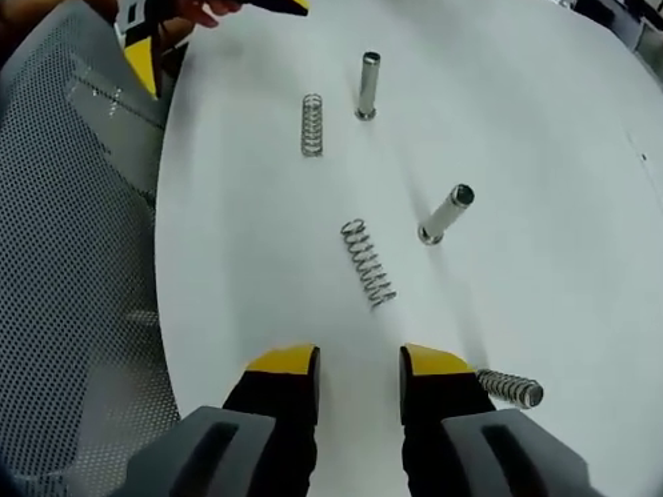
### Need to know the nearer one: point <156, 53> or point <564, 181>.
Point <156, 53>.

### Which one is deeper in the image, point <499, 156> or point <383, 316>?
Point <499, 156>.

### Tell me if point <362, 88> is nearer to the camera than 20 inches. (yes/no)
Yes.

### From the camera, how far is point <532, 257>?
Around 7 inches.

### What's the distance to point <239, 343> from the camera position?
Around 6 inches.

